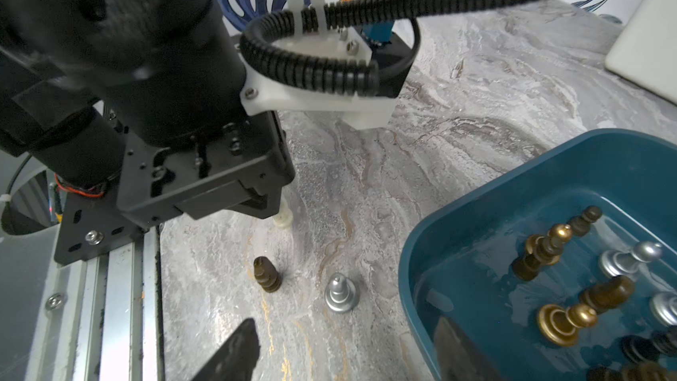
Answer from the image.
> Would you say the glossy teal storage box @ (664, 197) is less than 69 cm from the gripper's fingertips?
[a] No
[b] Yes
[b] Yes
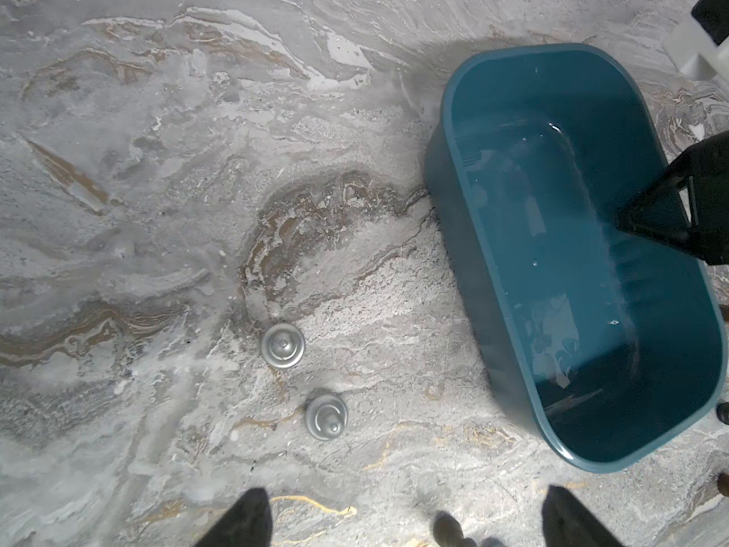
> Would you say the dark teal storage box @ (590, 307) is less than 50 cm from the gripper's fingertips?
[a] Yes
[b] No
[a] Yes
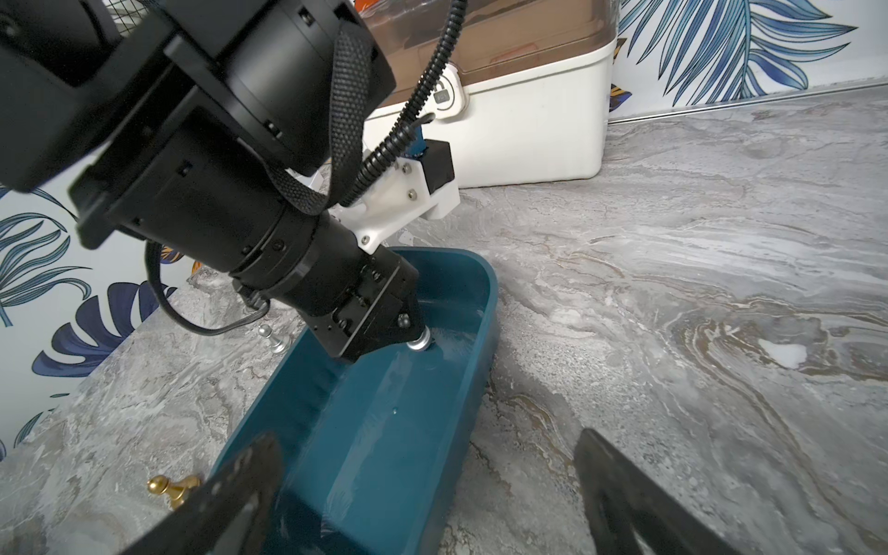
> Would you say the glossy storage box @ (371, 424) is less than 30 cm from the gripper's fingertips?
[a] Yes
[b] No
[a] Yes
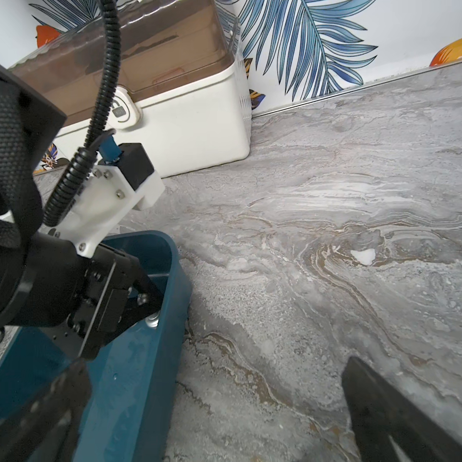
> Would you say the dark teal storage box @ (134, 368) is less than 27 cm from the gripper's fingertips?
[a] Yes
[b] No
[a] Yes
